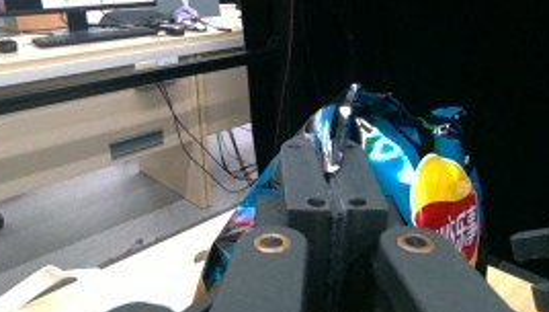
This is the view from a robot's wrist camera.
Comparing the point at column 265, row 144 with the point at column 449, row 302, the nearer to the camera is the point at column 449, row 302.
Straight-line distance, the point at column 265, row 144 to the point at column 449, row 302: 5.4 feet.
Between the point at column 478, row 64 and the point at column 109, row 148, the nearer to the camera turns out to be the point at column 478, row 64.
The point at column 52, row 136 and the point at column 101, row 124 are 0.5 feet apart.
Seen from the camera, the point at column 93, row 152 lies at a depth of 5.1 feet.
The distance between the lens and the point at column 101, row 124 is 5.0 feet.
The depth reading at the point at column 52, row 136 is 4.7 feet.
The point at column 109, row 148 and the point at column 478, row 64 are 4.1 feet apart.
